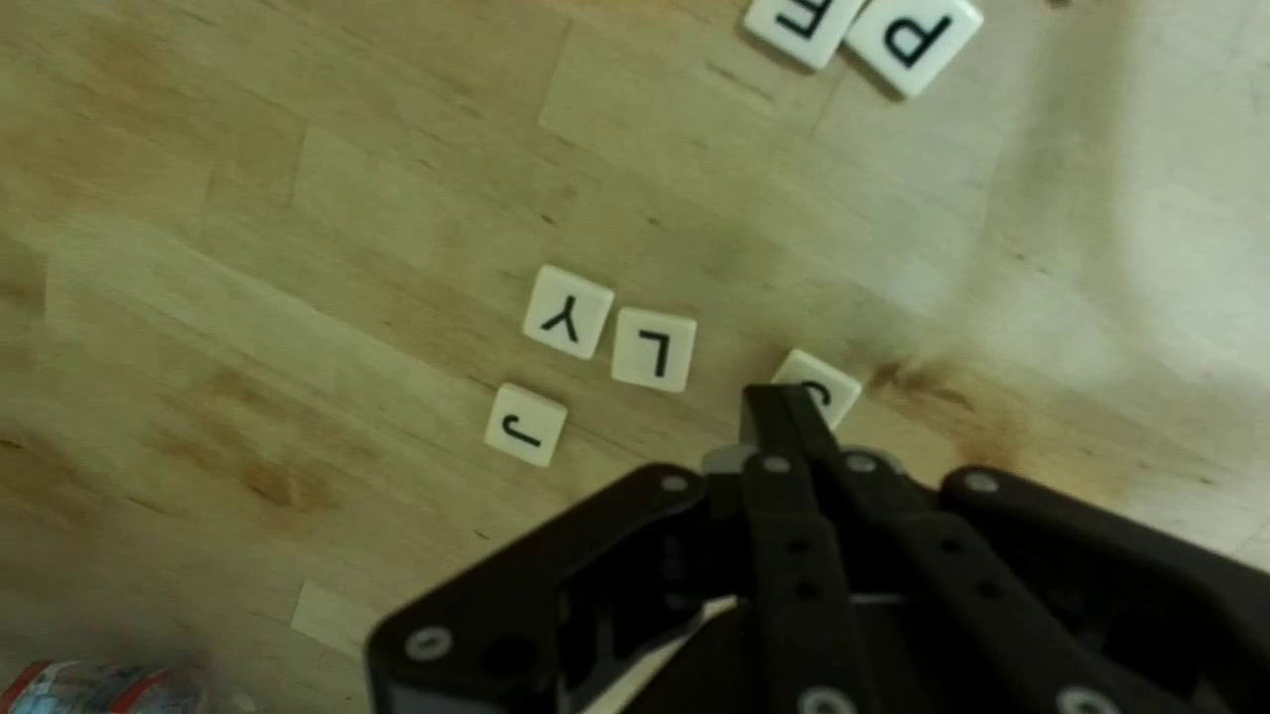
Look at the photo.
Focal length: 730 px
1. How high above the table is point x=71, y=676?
~3 cm
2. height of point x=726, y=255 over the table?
~0 cm
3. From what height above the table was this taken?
~16 cm
